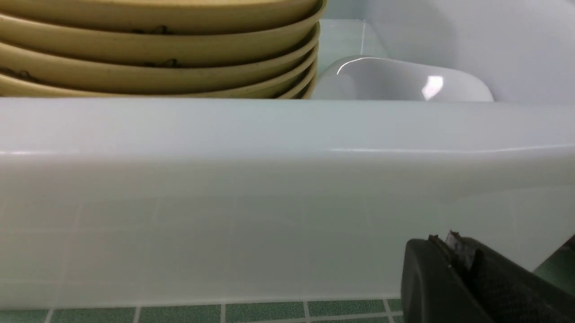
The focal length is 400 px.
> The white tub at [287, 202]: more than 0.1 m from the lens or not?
yes
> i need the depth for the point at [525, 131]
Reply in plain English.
The point at [525, 131] sits about 0.138 m away.
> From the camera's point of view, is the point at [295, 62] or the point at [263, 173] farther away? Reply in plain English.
The point at [295, 62] is the more distant one.
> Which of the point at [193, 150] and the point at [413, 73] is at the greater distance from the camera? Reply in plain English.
The point at [413, 73], it's more distant.
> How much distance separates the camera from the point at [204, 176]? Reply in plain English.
It's roughly 0.133 m from the lens.
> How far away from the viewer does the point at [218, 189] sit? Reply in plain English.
Roughly 0.139 m from the viewpoint.
